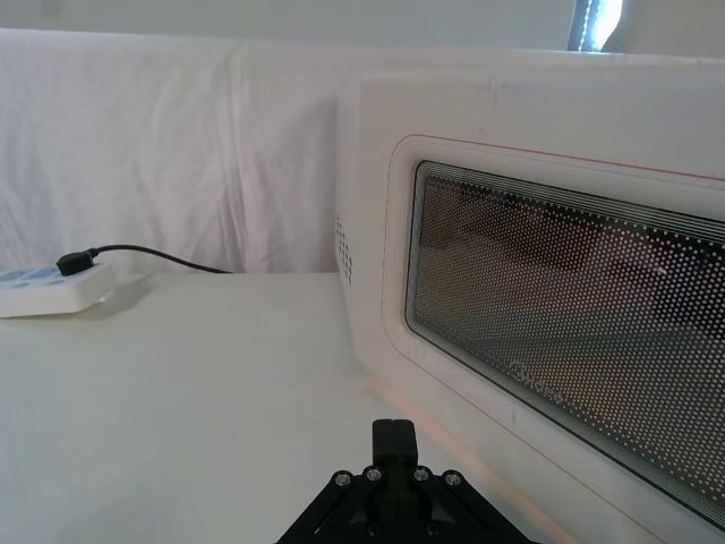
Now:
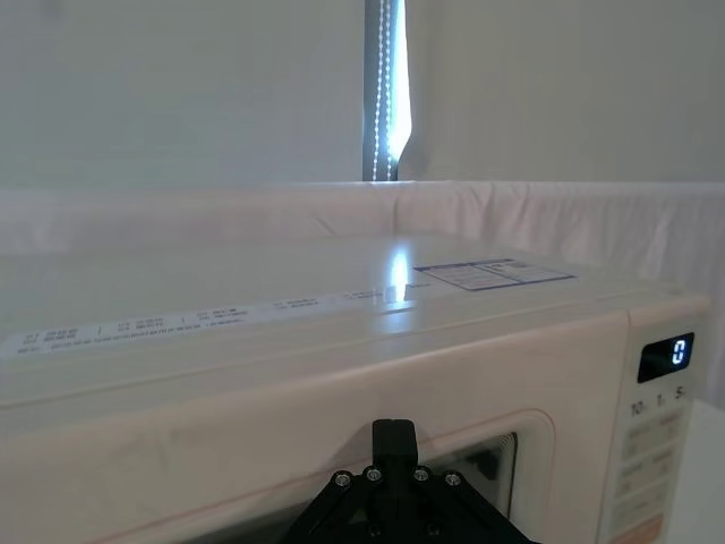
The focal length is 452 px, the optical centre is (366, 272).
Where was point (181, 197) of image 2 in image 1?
[451, 51]
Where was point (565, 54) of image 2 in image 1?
out of view
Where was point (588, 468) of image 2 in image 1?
out of view
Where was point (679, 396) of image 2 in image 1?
out of view
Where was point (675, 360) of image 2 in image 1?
out of view
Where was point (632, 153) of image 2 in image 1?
out of view
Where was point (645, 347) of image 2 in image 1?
out of view
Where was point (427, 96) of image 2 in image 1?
out of view
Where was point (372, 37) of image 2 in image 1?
out of view
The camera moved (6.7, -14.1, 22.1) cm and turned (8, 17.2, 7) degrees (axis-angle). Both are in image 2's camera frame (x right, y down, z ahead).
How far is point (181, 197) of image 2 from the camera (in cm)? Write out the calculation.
Match in image 1: (451, 51)
Lens distortion: small
Without the rotation = (451, 51) rotated by (-8, -17.2, -7) degrees = (291, 125)
Shift in x = 291 - 181 = 110 px
Pixels from centre = 291 - 366 = -75 px
Depth = (focal length × move right - pixels from centre × move ahead) / shift = (452 × 6.7 - (-75) × 22.1) / 110 = (3028.4 - (-1657.5)) / 110 = 4685.9 / 110 = 42.6 cm
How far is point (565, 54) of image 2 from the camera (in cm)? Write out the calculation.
Match in image 1: out of view, so can't triangulate
Estimated depth ≈ 82.1 cm
